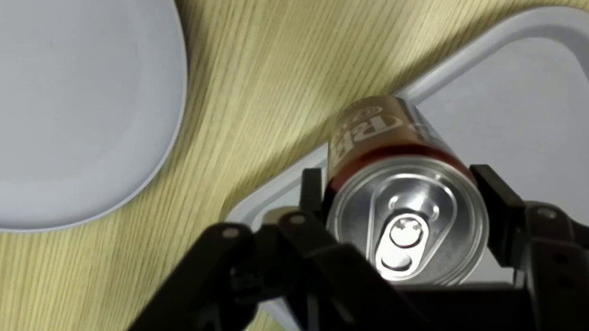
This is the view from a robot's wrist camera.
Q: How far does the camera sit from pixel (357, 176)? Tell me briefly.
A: Approximately 0.140 meters.
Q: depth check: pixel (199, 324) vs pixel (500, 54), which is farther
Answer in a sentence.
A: I think pixel (500, 54).
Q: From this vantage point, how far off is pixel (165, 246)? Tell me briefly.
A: Estimated at 0.346 meters.
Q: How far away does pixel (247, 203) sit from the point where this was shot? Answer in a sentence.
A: That's 0.305 meters.
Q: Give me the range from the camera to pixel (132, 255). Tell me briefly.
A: Somewhere near 0.352 meters.
